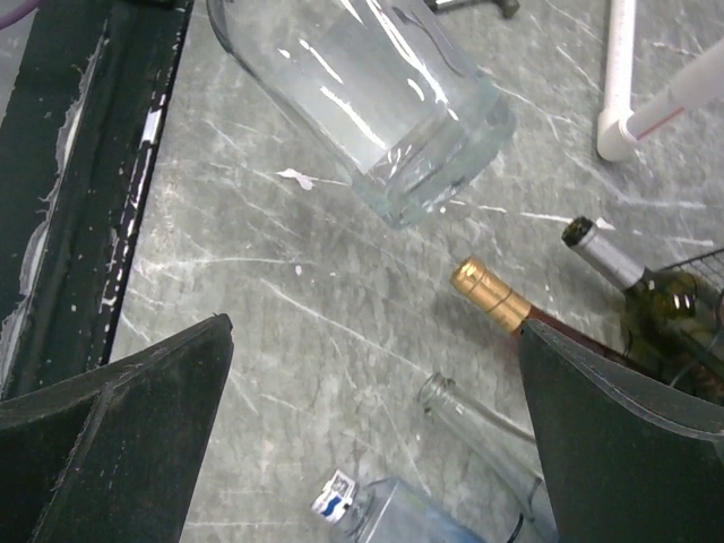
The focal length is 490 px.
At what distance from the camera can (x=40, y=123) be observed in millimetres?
419

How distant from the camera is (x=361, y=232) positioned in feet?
1.434

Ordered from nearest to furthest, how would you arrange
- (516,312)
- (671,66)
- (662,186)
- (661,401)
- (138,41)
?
1. (661,401)
2. (516,312)
3. (138,41)
4. (662,186)
5. (671,66)

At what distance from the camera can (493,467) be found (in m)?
0.379

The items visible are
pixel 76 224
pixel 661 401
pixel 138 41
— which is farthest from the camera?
pixel 138 41

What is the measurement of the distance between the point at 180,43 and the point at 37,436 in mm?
463

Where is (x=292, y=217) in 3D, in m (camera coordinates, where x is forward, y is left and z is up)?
(0.433, 0.060, 0.047)

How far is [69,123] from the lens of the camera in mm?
422

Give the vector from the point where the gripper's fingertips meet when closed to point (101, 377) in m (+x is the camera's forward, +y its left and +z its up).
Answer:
(-0.049, 0.055, -0.003)

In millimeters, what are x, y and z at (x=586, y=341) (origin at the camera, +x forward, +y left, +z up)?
(380, -179, -55)

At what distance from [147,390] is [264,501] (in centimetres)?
31.9

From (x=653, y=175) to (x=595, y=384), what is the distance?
489 mm

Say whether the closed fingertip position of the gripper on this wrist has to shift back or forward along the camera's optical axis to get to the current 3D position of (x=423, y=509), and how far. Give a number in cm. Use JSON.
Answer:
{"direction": "forward", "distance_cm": 20.9}

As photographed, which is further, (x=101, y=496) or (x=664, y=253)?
(x=664, y=253)

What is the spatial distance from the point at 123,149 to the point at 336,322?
234 millimetres

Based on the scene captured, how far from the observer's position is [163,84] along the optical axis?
17.49 inches

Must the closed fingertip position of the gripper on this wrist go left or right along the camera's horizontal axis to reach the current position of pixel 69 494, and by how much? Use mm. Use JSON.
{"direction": "left", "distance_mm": 50}

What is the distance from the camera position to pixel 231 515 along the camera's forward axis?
0.378 m

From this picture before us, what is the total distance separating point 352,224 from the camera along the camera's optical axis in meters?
0.438

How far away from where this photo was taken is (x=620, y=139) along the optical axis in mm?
445

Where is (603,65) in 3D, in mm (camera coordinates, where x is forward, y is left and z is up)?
(509, -260, 222)

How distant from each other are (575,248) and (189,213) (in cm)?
32.8

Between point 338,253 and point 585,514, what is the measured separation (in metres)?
0.348

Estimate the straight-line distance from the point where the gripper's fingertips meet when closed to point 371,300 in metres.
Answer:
0.276

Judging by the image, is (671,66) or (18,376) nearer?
(18,376)

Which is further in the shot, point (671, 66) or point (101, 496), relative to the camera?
point (671, 66)

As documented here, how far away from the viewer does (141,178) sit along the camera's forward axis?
1.393 ft
